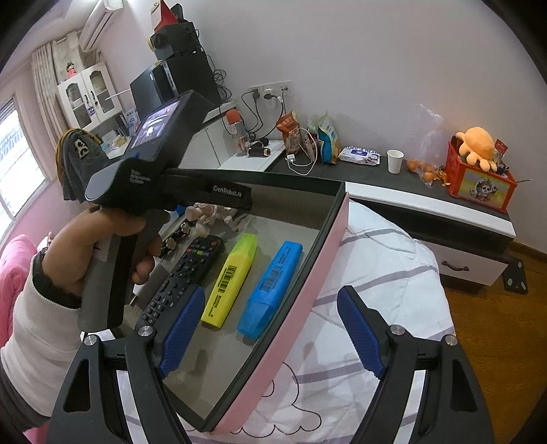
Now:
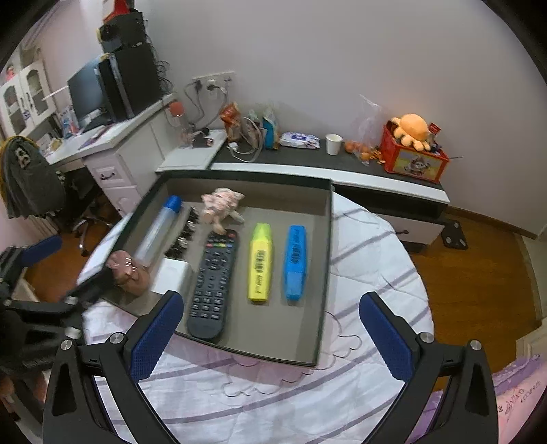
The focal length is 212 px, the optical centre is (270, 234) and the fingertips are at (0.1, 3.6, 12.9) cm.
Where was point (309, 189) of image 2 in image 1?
[315, 195]
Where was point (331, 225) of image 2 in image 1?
[324, 242]
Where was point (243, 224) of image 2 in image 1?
[236, 234]
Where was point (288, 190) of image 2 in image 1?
[291, 196]
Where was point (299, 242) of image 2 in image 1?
[285, 264]
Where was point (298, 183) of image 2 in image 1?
[304, 187]
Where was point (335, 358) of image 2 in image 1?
[274, 431]
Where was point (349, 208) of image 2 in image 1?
[377, 227]
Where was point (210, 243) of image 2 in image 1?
[190, 248]
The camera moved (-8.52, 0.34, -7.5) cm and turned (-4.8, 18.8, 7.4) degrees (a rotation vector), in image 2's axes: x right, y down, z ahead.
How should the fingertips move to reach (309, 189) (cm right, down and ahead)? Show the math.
Same point in image 1: (315, 195)
Lens distortion: small
Corrected for the turn = (315, 195) rotated by (4.8, -18.8, -7.4) degrees = (238, 176)
Parallax in x = 238 - 309 = -71 px
Pixels from centre = 238 - 270 = -32 px
Depth = (focal length * move right - pixels from centre * move ahead) / parallax = (212 * (-8.52) - (-32) * (-7.5)) / (-71) = (-1806.24 - 240) / (-71) = -2046.24 / (-71) = 28.8 cm
Right of the camera: about 5.5 cm
Down from the camera: about -6.4 cm
Offset = (right, down, depth) - fingertips = (5.5, -6.4, 28.8) - (0.1, 3.6, 12.9) = (5.4, -10.0, 15.9) cm
Is that point where the fingertips would close? no
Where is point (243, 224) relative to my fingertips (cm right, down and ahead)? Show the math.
Same point in image 1: (236, 234)
Lens distortion: small
Corrected for the turn = (236, 234) rotated by (4.8, -18.8, -7.4) degrees = (157, 225)
Parallax in x = 157 - 243 = -86 px
Pixels from centre = 157 - 270 = -113 px
Depth = (focal length * move right - pixels from centre * move ahead) / parallax = (212 * (-8.52) - (-113) * (-7.5)) / (-86) = (-1806.24 - 847.5) / (-86) = -2653.74 / (-86) = 30.9 cm
Right of the camera = (x - centre x) * depth / focal length = (243 - 270) * 30.9 / 212 = -3.9 cm
Down from the camera = (y - centre y) * depth / focal length = (224 - 234) * 30.9 / 212 = -1.5 cm
Offset = (right, down, depth) - fingertips = (-3.9, -1.5, 30.9) - (0.1, 3.6, 12.9) = (-4.0, -5.1, 18.0) cm
Is that point where the fingertips would close? no
